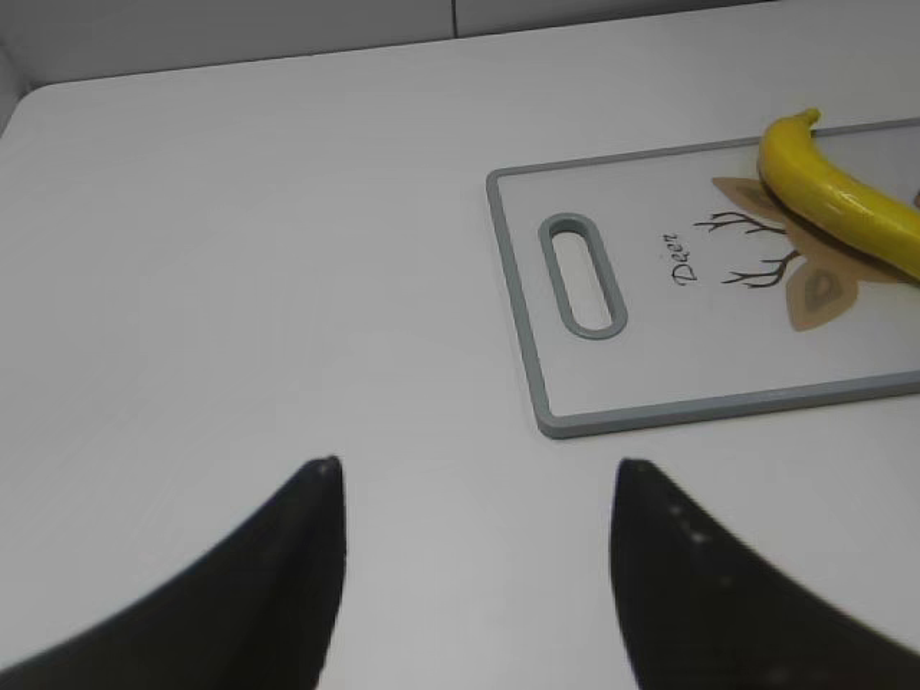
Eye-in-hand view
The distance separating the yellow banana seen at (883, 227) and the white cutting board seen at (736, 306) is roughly 96 mm.
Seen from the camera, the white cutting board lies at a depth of 425 mm.
